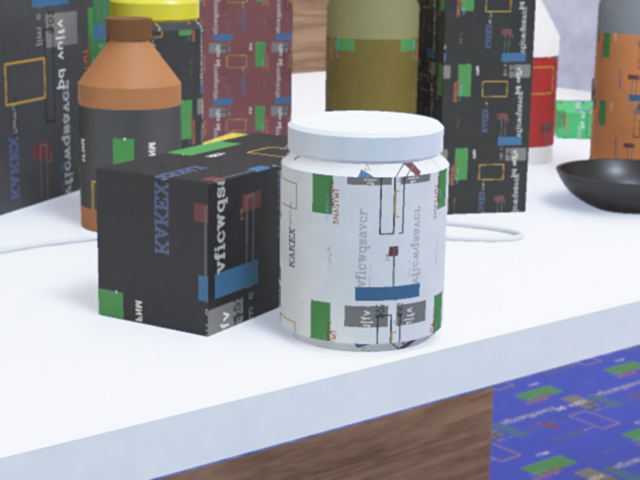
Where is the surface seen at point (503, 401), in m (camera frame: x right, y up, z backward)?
(0.427, -0.375, -3.325)

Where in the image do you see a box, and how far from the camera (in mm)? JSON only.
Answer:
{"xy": [192, 235], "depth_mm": 702}

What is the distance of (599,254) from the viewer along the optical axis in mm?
895

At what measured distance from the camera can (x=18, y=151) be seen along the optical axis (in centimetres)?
98.8

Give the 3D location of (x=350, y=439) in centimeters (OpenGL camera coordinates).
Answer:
(5.4, -35.6, -255.0)

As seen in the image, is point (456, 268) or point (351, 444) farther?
point (351, 444)

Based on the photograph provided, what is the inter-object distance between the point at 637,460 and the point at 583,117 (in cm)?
178.8

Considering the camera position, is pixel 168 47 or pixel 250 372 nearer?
pixel 250 372

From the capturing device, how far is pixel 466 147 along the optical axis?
0.994m

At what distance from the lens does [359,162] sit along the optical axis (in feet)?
2.191

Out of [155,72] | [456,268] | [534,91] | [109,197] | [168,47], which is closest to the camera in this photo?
[109,197]

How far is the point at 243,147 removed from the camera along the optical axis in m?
0.795

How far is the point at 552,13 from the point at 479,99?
10.146 ft

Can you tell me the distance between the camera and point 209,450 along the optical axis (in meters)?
0.623

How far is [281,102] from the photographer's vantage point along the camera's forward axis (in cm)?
126.1

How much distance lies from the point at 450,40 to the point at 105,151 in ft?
0.809

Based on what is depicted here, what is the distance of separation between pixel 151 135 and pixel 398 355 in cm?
29.7

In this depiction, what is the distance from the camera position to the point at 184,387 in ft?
2.086
